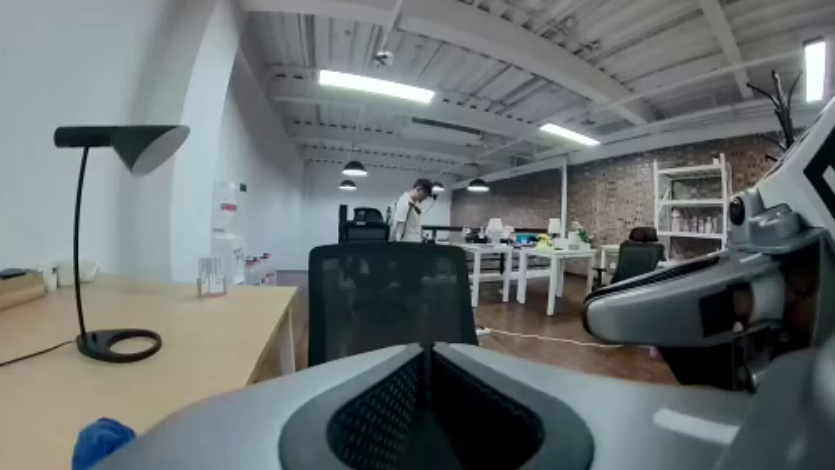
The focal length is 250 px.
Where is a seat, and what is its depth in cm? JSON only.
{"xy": [377, 295], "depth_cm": 69.8}
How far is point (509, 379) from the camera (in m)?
0.07
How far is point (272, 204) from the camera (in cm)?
363.2
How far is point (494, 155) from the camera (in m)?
5.11
